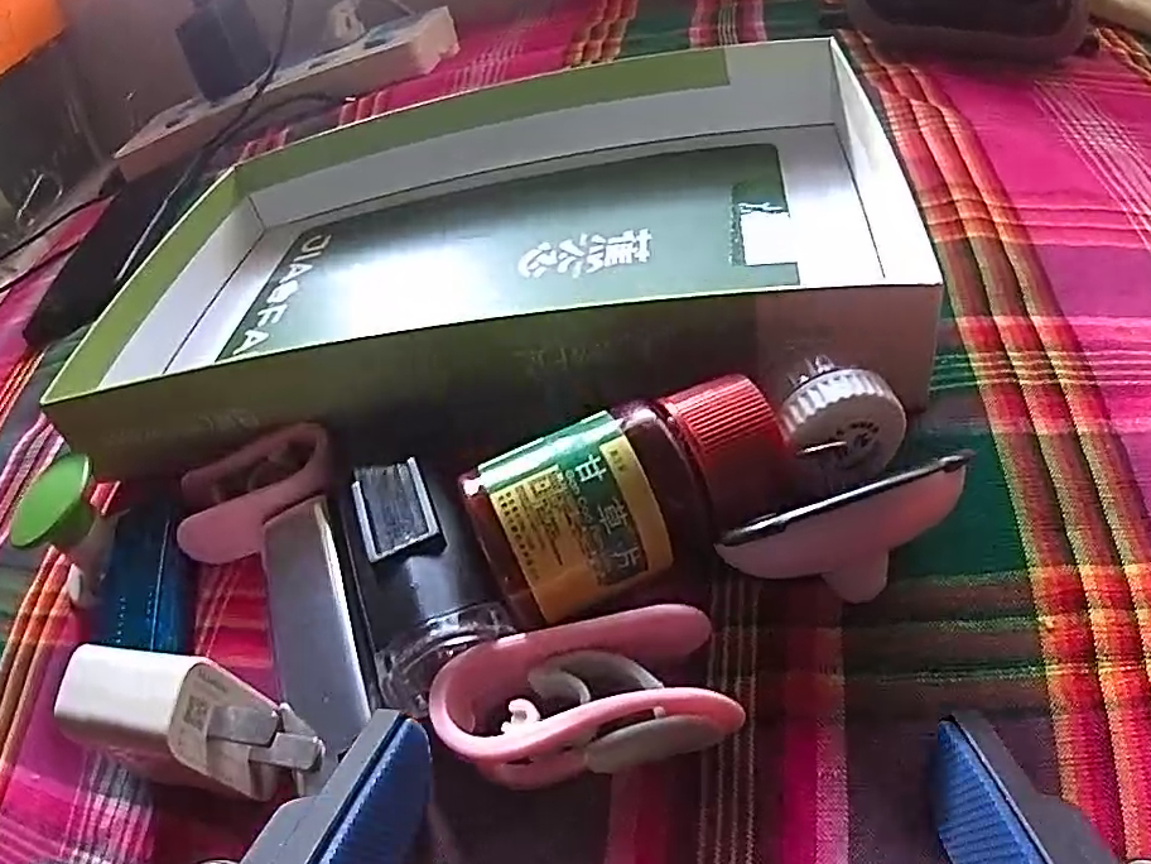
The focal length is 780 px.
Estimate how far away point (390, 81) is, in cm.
38.7
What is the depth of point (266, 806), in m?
0.13
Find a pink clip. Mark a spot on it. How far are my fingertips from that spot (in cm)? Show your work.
Where the fingertips would meet: at (677, 733), depth ≈ 12.9 cm
Pink clip: at (644, 723), depth ≈ 11.7 cm
Forward = object depth − fingertip depth = 11.7 − 12.9 = -1.2 cm
Right of the fingertips ≈ -0.5 cm
Down from the fingertips ≈ -0.5 cm
Total distance = √(forward² + right² + down²) = √((-1.2)² + (-0.5)² + (-0.5)²) = 1.4 cm
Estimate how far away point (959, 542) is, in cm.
14.4
